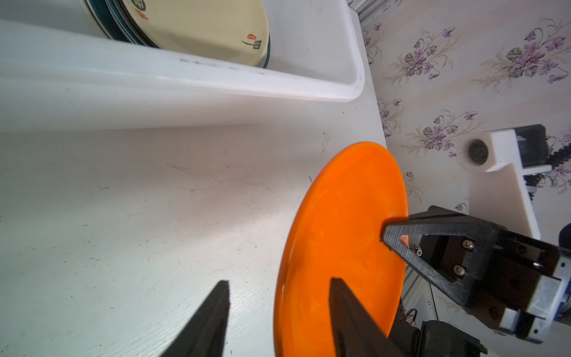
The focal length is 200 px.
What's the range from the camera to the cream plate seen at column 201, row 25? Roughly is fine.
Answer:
approx. 230 mm
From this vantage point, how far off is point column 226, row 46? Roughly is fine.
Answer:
approx. 242 mm
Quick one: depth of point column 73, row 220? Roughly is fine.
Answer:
approx. 167 mm
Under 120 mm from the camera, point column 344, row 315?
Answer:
yes
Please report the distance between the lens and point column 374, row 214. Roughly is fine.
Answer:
approx. 164 mm
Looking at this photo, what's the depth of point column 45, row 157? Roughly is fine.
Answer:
approx. 162 mm
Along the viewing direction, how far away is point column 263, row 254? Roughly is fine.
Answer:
approx. 276 mm
